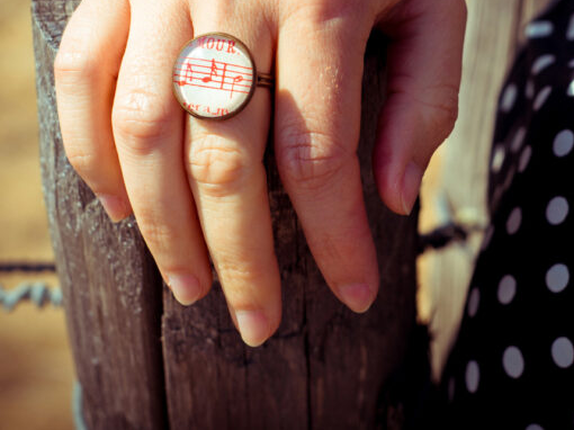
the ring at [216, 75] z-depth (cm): 21.5
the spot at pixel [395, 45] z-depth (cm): 24.2
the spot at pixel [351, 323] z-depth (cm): 26.7
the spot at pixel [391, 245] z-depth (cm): 27.0
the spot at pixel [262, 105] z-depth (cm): 22.1
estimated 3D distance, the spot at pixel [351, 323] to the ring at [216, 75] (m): 0.088
